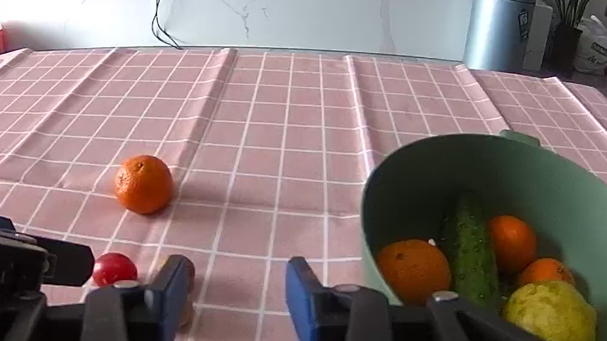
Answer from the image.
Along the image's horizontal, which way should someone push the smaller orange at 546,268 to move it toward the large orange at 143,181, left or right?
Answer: Left.
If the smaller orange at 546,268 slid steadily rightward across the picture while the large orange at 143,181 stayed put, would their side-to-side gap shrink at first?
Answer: No.
